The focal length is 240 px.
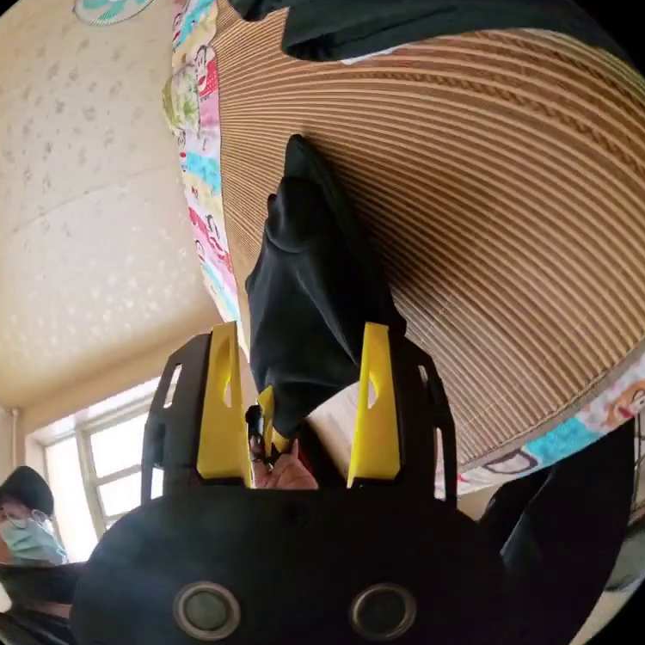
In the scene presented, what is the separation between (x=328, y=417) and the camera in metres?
0.588

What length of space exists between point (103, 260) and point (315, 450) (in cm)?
161.9

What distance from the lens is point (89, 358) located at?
1.402 m

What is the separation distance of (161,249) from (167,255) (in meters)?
0.064

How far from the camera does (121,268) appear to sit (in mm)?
1201

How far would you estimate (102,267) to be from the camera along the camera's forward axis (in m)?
1.102

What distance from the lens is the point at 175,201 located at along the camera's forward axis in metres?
1.151

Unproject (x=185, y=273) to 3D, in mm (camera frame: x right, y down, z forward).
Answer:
(-987, -363, 1540)

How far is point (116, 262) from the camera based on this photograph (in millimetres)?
1151

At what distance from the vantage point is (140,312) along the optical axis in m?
1.502

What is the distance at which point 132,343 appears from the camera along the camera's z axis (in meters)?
1.616

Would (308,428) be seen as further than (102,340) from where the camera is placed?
No

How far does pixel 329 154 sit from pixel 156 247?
1.502 metres

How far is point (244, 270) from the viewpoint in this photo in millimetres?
708

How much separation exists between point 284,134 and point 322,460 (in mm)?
865

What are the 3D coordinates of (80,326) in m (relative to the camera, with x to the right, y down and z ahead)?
(-1.792, 0.010, 1.207)

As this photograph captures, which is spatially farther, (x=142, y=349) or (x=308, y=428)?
(x=142, y=349)

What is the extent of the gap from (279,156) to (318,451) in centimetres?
81.4

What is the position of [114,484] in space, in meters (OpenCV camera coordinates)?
(-1.626, 1.300, 1.170)

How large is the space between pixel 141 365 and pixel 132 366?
8.7cm
